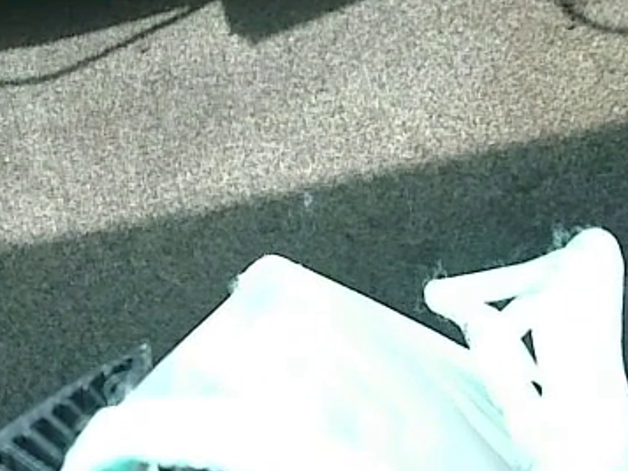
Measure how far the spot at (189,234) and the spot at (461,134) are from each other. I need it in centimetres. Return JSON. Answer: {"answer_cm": 9.2}
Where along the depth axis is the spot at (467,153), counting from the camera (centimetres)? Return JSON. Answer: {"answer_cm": 25.4}
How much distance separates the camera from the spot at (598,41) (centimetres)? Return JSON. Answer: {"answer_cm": 25.2}
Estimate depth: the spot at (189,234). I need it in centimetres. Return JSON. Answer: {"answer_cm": 25.9}
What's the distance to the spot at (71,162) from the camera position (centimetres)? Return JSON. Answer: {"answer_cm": 26.1}
